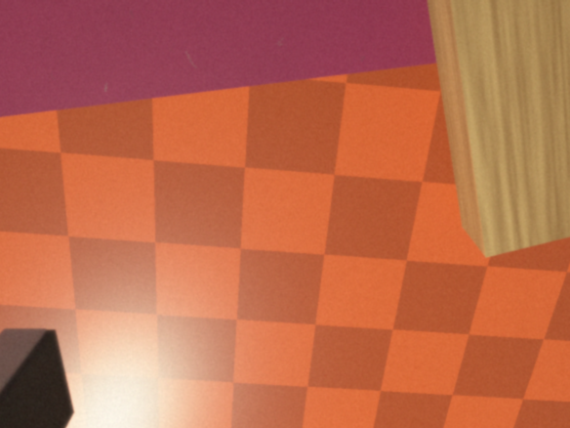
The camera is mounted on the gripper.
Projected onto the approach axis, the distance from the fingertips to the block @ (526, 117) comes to 9.8 centimetres.
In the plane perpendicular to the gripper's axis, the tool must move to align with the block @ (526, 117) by 6.6 centimetres to the right and 2.6 centimetres up.
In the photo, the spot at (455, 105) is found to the right of the gripper.
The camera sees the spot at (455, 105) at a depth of 18.5 centimetres.
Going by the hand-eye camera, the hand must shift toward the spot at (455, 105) up.
